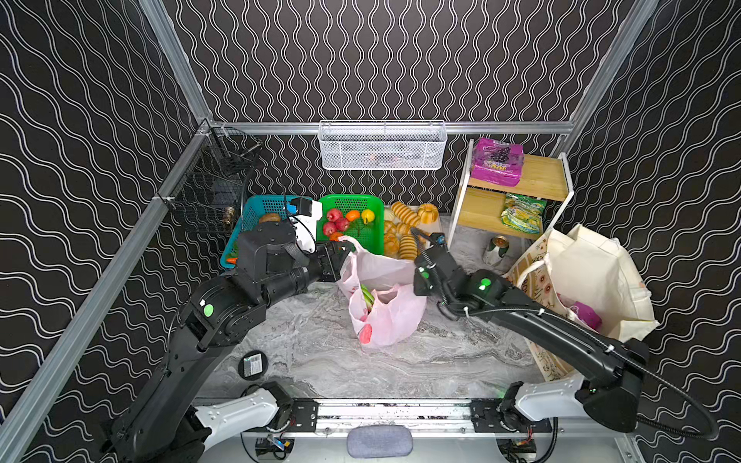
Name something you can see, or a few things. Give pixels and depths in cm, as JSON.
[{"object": "braided pale bread", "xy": [390, 228], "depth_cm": 113.1}, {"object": "grey padded cushion", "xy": [362, 439], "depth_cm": 70.3}, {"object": "metal base rail", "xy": [480, 417], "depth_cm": 75.1}, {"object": "white wooden shelf rack", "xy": [546, 178], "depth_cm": 87.1}, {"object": "green apple tea snack bag", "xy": [523, 213], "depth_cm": 97.4}, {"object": "yellow lemon", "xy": [367, 215], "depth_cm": 115.9}]
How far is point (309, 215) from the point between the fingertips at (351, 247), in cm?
11.9
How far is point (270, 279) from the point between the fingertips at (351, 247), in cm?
20.1
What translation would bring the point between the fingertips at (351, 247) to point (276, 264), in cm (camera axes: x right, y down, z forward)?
-8.6, 2.0, -18.6
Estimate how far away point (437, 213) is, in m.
1.201
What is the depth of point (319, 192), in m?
1.201
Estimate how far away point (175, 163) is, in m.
0.802
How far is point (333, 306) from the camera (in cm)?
96.1
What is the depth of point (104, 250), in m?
0.582
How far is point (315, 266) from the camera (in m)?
0.472
